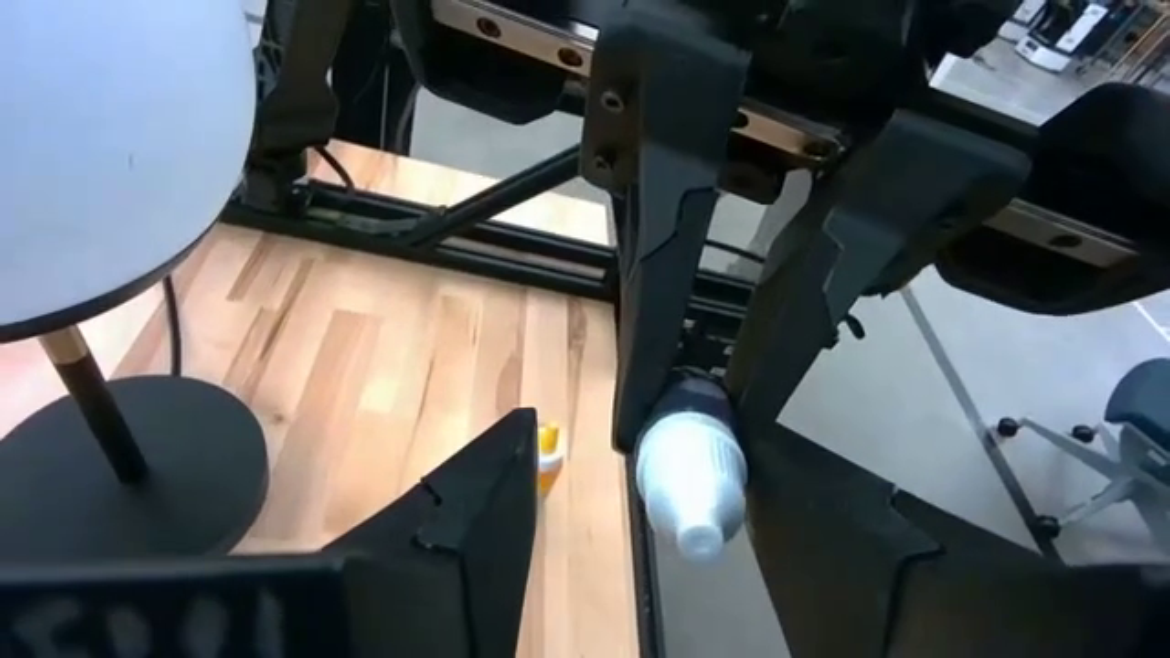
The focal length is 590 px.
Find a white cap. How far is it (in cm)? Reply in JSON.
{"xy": [691, 479], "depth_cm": 8.6}
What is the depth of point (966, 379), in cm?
229.2
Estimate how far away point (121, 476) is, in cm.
36.2
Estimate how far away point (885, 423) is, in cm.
199.2
